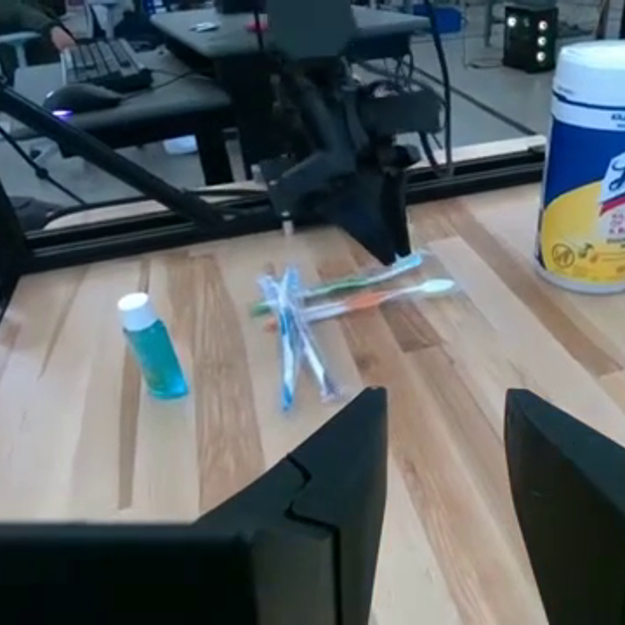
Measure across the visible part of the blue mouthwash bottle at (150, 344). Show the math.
Real size ≈ 9.0 cm
Edges: (129, 294), (173, 396)
Apparent size = √((173 − 129)² + (396 − 294)²) = 111 px
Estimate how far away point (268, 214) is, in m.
0.695
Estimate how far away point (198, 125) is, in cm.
103.6
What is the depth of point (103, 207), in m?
0.763
